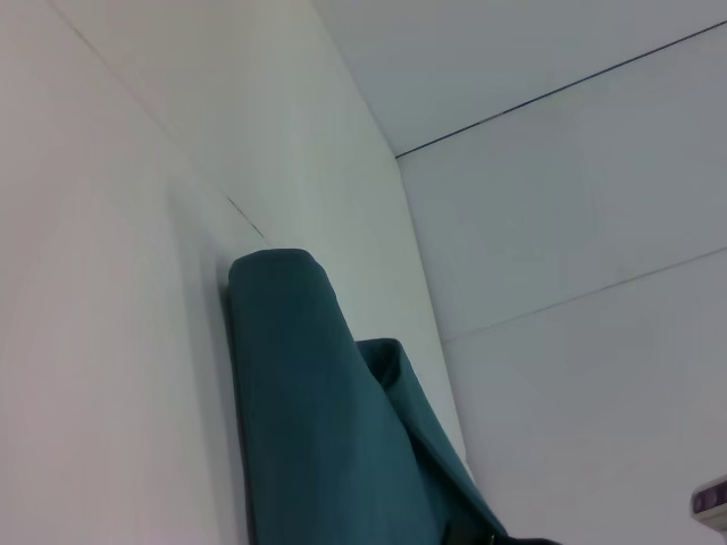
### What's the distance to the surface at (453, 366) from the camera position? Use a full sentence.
The camera's distance to the surface at (453, 366) comes out to 101.1 cm.

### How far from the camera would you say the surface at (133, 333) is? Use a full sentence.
The range from the camera to the surface at (133, 333) is 29.9 cm.

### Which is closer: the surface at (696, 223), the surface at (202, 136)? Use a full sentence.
For the surface at (696, 223) versus the surface at (202, 136), closer to the camera is the surface at (202, 136).

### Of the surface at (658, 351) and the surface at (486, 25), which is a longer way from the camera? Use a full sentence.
Looking at the surface at (658, 351) and the surface at (486, 25), the one further back is the surface at (486, 25).

